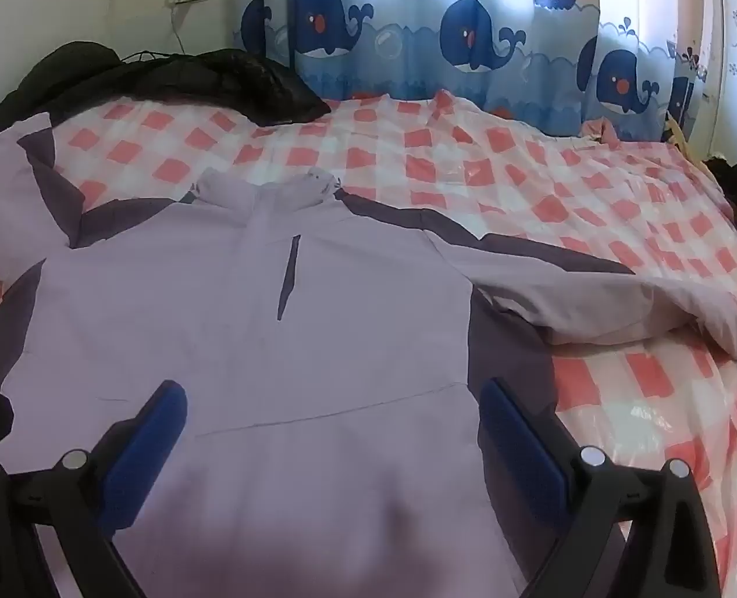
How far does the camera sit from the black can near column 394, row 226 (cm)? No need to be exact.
The camera can't see the black can from here.
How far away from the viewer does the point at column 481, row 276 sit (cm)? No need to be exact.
It's roughly 34 cm from the lens.
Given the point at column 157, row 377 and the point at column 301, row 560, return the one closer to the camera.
The point at column 301, row 560, I think.
